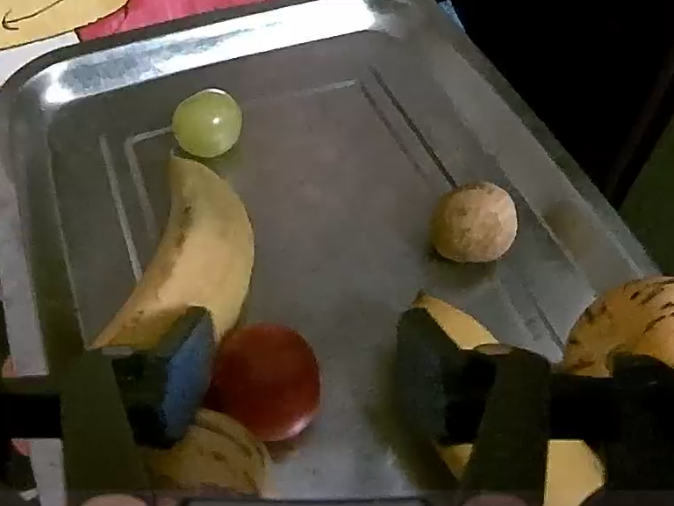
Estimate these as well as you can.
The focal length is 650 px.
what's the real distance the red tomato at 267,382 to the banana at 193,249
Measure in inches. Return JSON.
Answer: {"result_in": 1.7}
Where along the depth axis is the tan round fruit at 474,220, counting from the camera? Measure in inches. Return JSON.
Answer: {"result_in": 8.0}
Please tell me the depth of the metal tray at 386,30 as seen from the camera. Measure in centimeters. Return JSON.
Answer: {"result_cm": 30.0}
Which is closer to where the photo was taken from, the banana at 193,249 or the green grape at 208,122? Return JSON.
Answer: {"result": "banana"}
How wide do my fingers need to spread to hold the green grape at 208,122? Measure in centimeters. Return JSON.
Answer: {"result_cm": 2.7}
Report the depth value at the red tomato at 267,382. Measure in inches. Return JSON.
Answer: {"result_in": 6.4}
